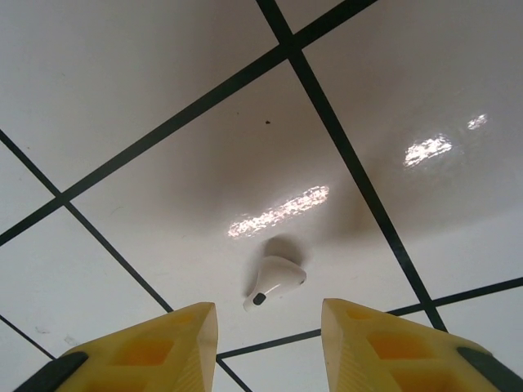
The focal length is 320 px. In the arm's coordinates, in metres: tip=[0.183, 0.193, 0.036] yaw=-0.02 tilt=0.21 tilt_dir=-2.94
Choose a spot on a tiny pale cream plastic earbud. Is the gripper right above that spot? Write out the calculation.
Tiny pale cream plastic earbud: pixel (274, 282)
Going straight down, the gripper lands at: (279, 274)
Gap right in the image ≈ -0.001 m
Gap up in the image ≈ -0.003 m
Image right, in the arm's axes = (cos(yaw), sin(yaw)) = (cos(-0.02), sin(-0.02)) = (1.000, -0.020)
Image up, in the arm's axes = (-sin(yaw), cos(yaw)) = (0.020, 1.000)
Move = gap right × image right + gap up × image up = -0.001 × (1.000, -0.020) + (-0.003) × (0.020, 1.000) = (-0.001, -0.003) m
Goal = tip + move = (0.183, 0.193) + (-0.001, -0.003) = (0.182, 0.190) m
Distance to move = √((-0.001)² + (-0.003)²) = 0.003 m
Lined up (within 0.02 m)? 0.003 < 0.02, so yes
